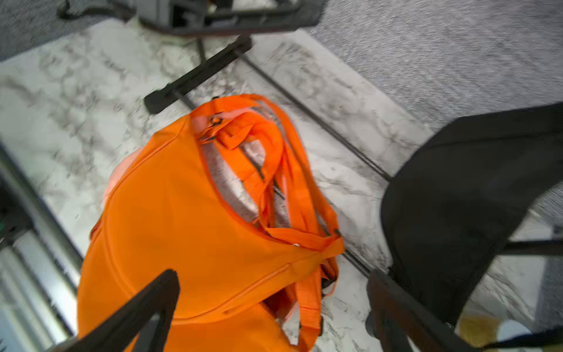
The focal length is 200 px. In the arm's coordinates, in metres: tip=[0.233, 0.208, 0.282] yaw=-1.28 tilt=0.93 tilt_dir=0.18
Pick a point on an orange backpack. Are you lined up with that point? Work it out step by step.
Orange backpack: at (135, 241)
Where the gripper would land if it went straight down: (256, 279)
Error right in the picture ≈ -0.156 m
Error up in the picture ≈ 0.040 m
Picture right, in the arm's axes = (cos(yaw), sin(yaw)) = (cos(-1.28), sin(-1.28)) = (0.287, -0.958)
Picture up, in the arm's axes = (-sin(yaw), cos(yaw)) = (0.958, 0.287)
Move = error right × picture right + error up × picture up = -0.156 × (0.287, -0.958) + 0.040 × (0.958, 0.287) = (-0.006, 0.161) m
Goal = tip + move = (0.233, 0.208) + (-0.006, 0.161) = (0.227, 0.369) m
Distance to move = √((-0.006)² + 0.161²) = 0.161 m
Lined up (within 0.02 m)? 0.161 ≥ 0.02, so no
